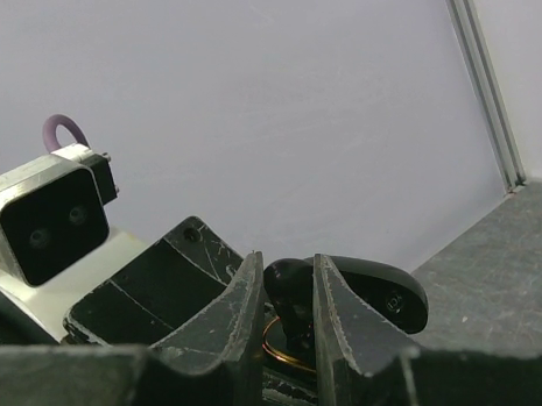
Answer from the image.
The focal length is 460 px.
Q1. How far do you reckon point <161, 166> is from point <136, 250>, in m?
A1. 0.448 metres

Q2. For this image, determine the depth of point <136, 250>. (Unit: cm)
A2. 21.0 centimetres

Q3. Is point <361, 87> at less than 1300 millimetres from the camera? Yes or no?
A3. yes

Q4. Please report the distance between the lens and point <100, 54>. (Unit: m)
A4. 0.591 metres

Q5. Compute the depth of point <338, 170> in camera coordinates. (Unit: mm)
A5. 741 millimetres

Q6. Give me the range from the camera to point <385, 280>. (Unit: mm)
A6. 147 millimetres

